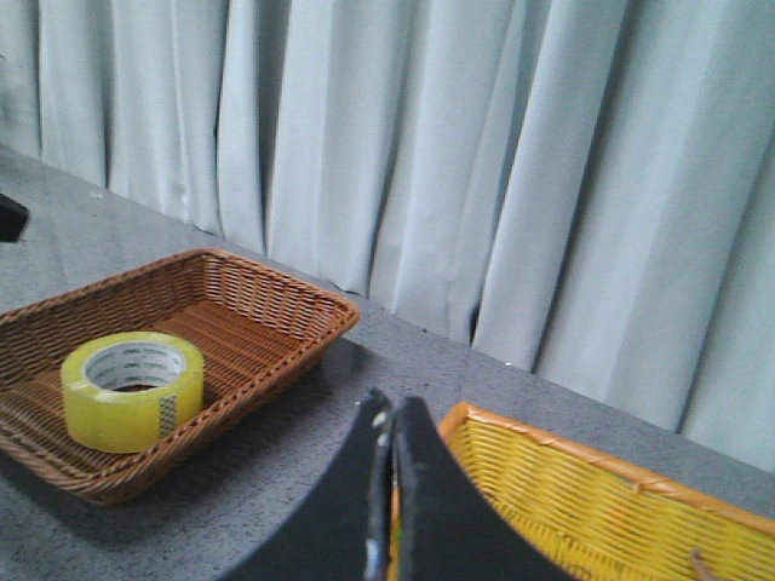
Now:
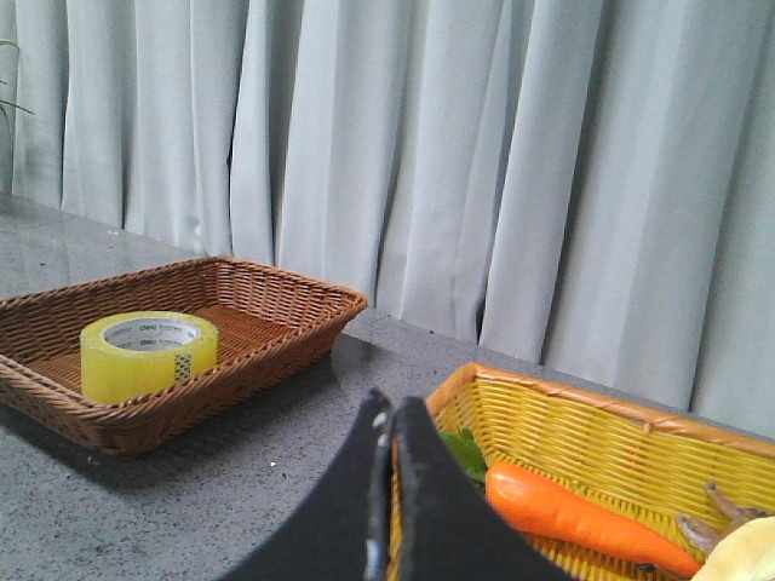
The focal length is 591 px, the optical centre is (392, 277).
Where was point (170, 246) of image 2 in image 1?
[156, 212]
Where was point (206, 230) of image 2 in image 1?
[193, 200]
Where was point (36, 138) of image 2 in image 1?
[9, 83]
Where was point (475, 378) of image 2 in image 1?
[466, 420]
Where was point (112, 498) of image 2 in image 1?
[99, 557]
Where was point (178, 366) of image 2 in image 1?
[163, 408]
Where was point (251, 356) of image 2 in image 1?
[238, 397]
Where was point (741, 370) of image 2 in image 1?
[733, 398]
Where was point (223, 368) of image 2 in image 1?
[209, 415]
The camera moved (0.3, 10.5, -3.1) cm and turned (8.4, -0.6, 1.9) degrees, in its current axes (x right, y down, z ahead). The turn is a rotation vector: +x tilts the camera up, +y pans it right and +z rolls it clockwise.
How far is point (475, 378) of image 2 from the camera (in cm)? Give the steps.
Match in image 1: (466, 420)
Lens distortion: small
Corrected for the turn = (466, 420) rotated by (-8.4, 0.6, -1.9) degrees = (482, 513)
Shift in y = 513 - 378 = 135 px
Pixels from centre = 513 - 277 = 236 px
Depth = (focal length * move down - pixels from centre * move ahead) / shift = (591 * 10.5 - 236 * (-3.1)) / 135 = (6205.5 - (-731.6)) / 135 = 6937.1 / 135 = 51.4 cm
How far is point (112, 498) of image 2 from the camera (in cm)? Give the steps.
Match in image 1: (99, 557)
Lens distortion: small
Corrected for the turn = (99, 557) rotated by (-8.4, 0.6, -1.9) degrees = (93, 681)
Shift in y = 681 - 498 = 183 px
Pixels from centre = 681 - 277 = 404 px
Depth = (focal length * move down - pixels from centre * move ahead) / shift = (591 * 10.5 - 404 * (-3.1)) / 183 = (6205.5 - (-1252.4)) / 183 = 7457.9 / 183 = 40.8 cm
